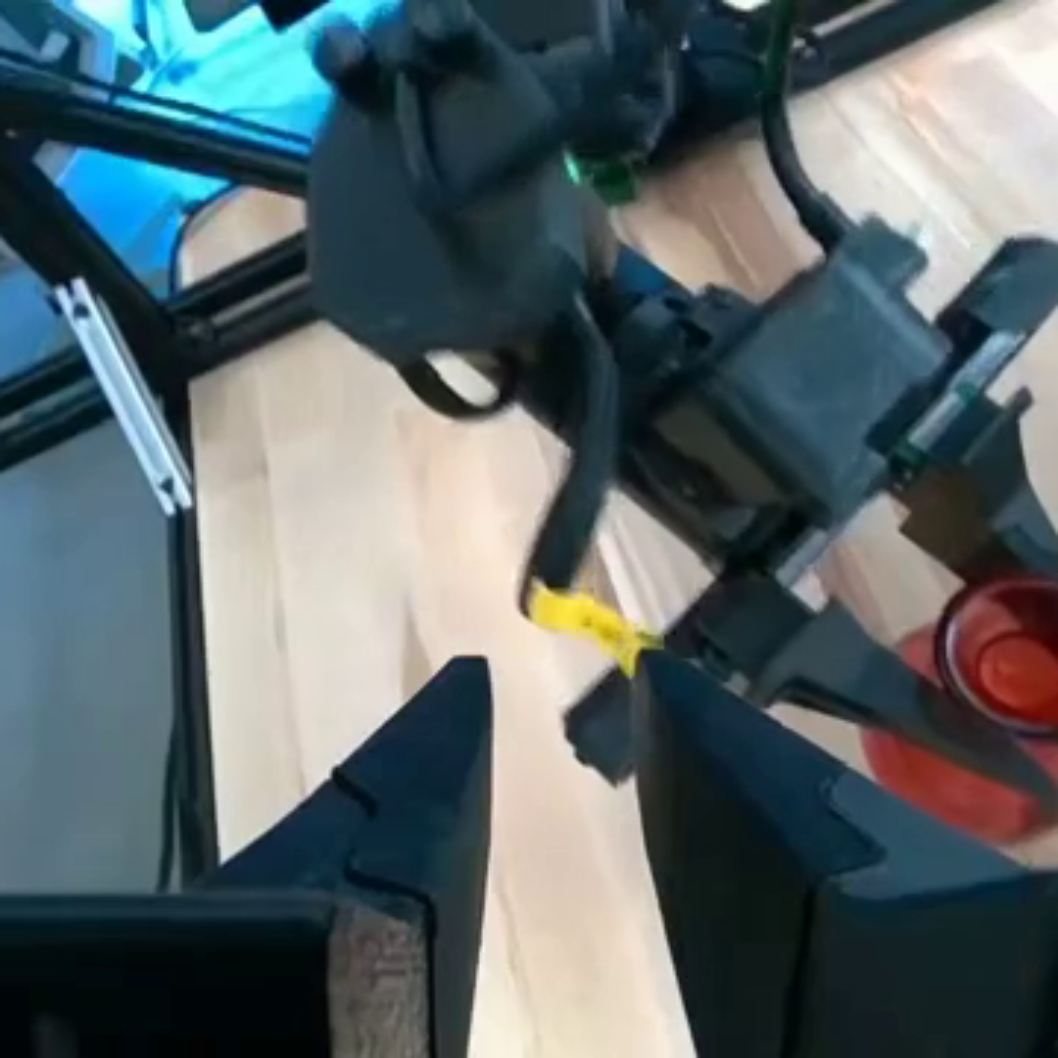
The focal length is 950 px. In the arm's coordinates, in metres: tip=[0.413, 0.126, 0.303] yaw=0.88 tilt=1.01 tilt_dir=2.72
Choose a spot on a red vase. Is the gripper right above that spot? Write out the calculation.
Red vase: pixel (1030, 650)
Spot straight below the gripper: (834, 1019)
Offset right in the image ≈ 0.075 m
Offset up in the image ≈ 0.063 m
Image right, in the arm's axes = (cos(yaw), sin(yaw)) = (cos(0.88), sin(0.88)) = (0.637, 0.771)
Image up, in the arm's axes = (-sin(yaw), cos(yaw)) = (-0.771, 0.637)
Move = offset right * image right + offset up * image up = 0.075 * (0.637, 0.771) + 0.063 * (-0.771, 0.637) = (-0.001, 0.098) m
Goal = tip + move = (0.413, 0.126) + (-0.001, 0.098) = (0.412, 0.224) m
Length of the move = sqrt((-0.001)^2 + 0.098^2) = 0.098 m
Lined up (within 0.02 m)? 0.098 >= 0.02, so no
